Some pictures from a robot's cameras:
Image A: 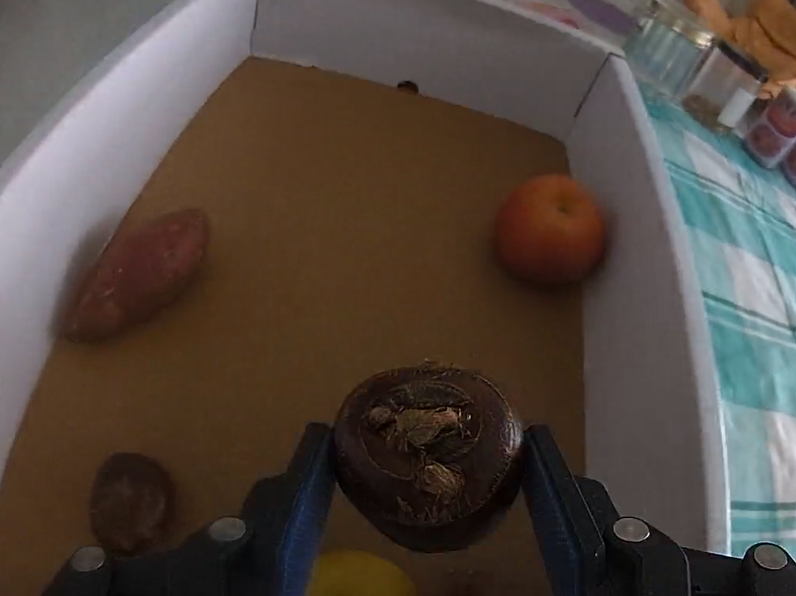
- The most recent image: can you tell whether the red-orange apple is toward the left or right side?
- Right.
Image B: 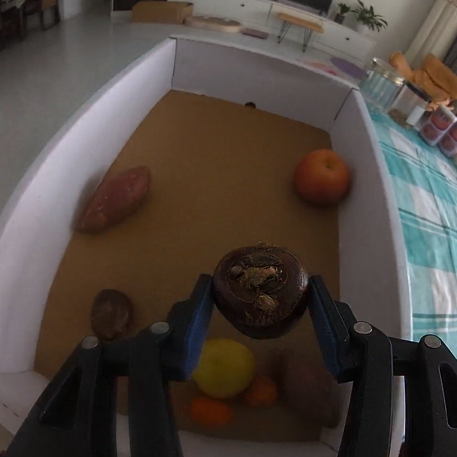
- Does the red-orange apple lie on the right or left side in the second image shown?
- Right.
